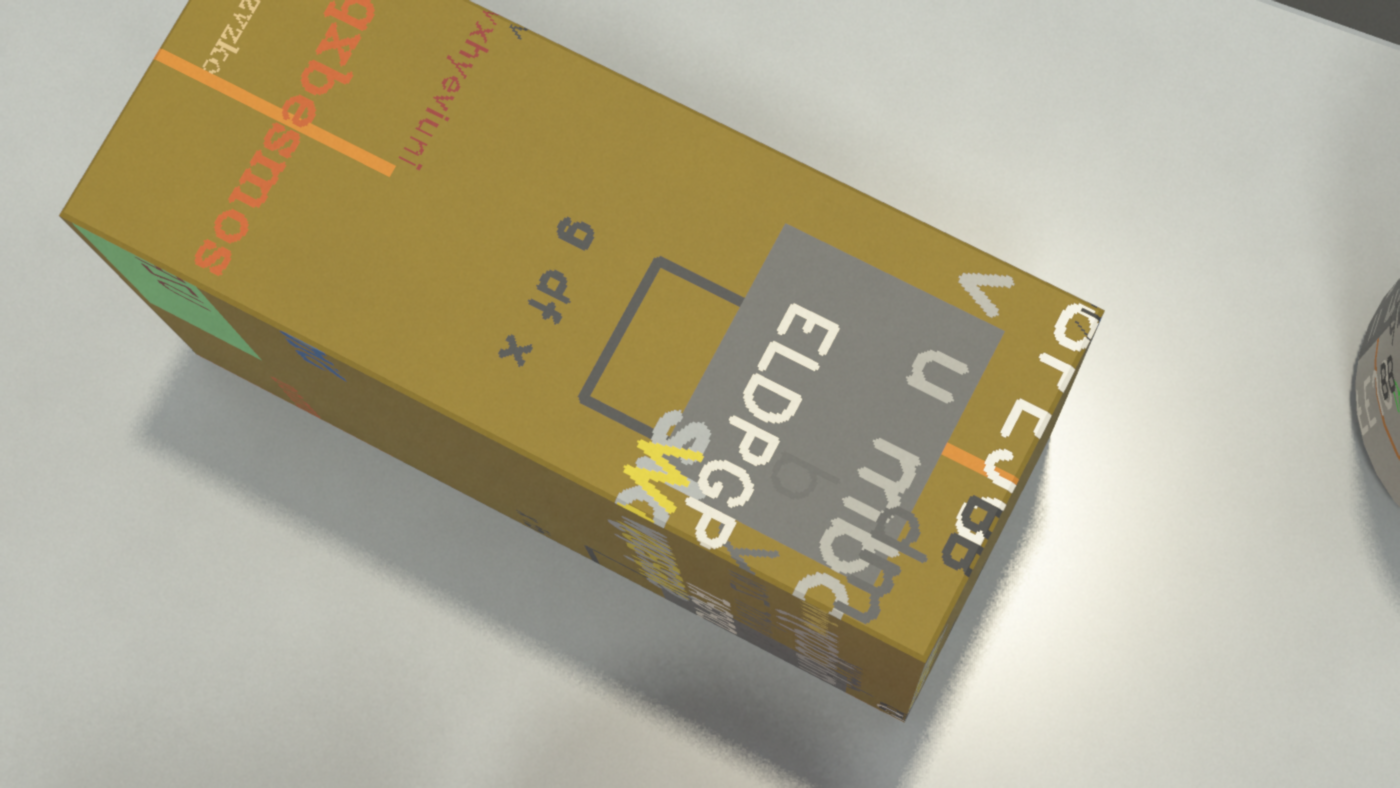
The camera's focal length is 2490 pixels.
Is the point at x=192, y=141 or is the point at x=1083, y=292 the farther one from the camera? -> point at x=1083, y=292
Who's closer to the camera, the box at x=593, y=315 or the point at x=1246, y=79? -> box at x=593, y=315
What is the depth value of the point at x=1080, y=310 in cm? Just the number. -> 39.3
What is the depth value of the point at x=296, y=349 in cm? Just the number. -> 41.1
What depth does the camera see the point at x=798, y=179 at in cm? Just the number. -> 40.0
